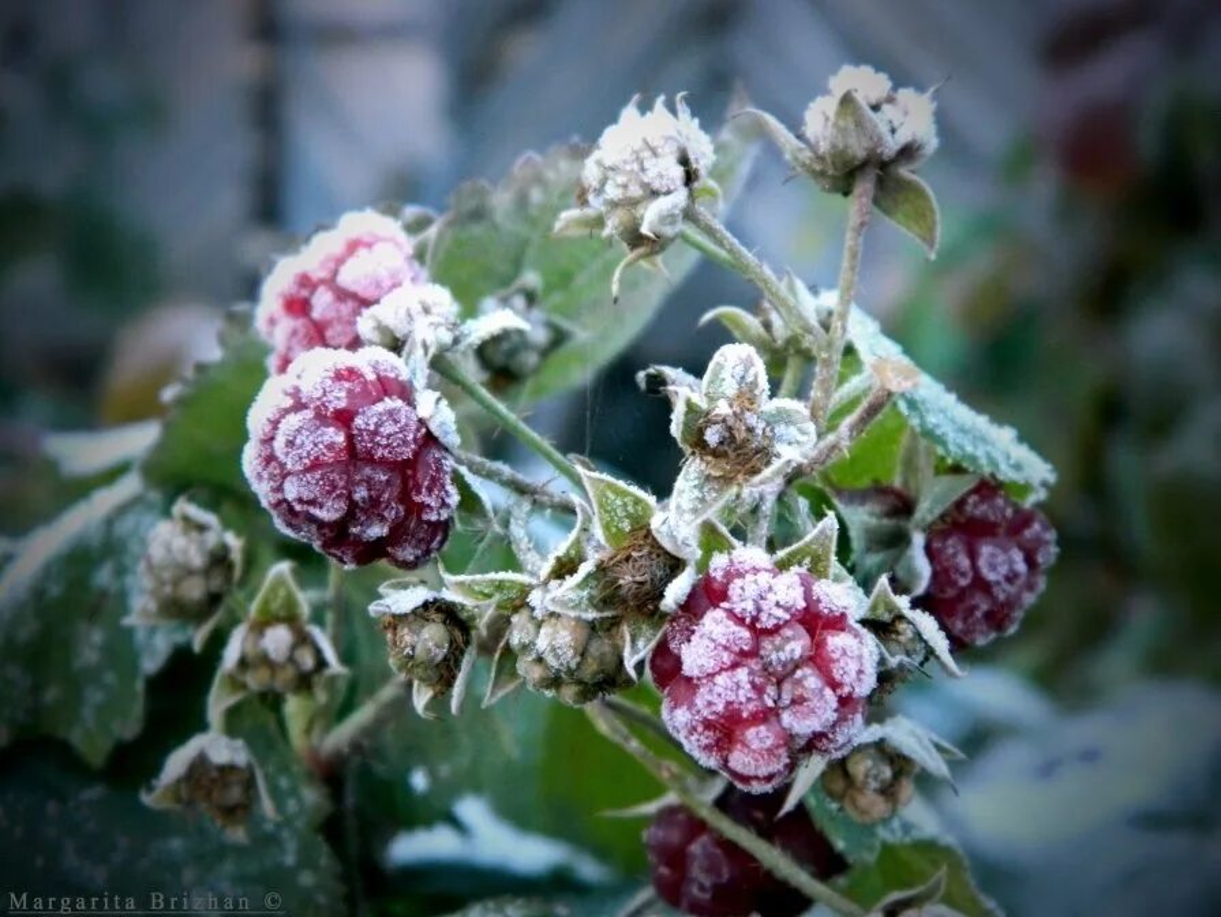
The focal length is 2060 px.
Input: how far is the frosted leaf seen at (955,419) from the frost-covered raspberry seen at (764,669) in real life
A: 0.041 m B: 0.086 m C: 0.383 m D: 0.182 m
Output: A
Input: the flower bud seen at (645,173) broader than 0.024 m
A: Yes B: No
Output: B
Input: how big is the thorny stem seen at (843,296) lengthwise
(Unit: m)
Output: 0.022 m.
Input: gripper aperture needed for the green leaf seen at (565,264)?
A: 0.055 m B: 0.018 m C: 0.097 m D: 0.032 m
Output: D
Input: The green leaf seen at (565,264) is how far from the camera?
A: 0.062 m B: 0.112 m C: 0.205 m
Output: C
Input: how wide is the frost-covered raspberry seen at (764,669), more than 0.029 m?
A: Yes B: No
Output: B
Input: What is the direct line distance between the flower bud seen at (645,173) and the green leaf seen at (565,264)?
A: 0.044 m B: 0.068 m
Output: A
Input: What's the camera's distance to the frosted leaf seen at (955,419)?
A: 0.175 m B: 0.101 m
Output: A
